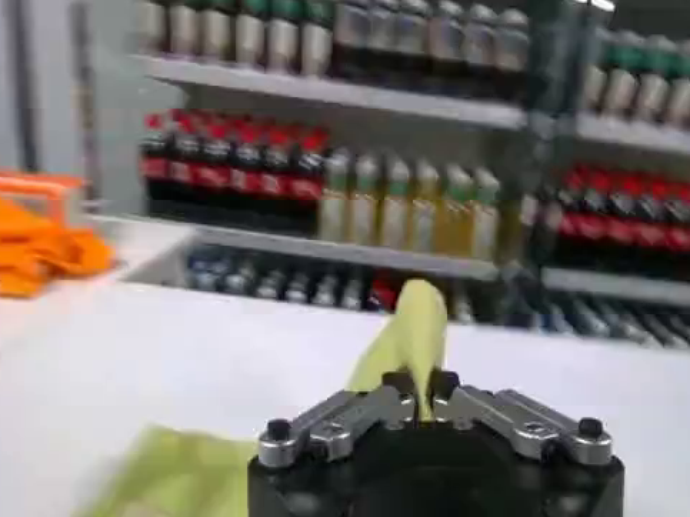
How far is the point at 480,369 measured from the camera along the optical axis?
0.513 metres

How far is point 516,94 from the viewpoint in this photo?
1045 millimetres

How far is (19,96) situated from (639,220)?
78.78 inches

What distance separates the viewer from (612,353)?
0.577m

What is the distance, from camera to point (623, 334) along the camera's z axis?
1.130 meters

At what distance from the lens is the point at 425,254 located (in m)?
1.106

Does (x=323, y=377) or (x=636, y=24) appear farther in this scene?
(x=636, y=24)

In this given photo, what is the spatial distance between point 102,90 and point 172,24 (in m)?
0.496

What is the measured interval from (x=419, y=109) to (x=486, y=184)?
0.774 feet

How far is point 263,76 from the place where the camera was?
3.475ft

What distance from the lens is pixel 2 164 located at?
6.028 feet

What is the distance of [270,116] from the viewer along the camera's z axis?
1367 mm

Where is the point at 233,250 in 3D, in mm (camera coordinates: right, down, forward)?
(-307, -22, 1361)

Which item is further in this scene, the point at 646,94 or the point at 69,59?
the point at 69,59

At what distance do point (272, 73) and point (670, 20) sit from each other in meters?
1.040

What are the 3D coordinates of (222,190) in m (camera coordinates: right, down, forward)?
(-0.282, -0.158, 1.135)

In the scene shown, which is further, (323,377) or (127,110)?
(127,110)
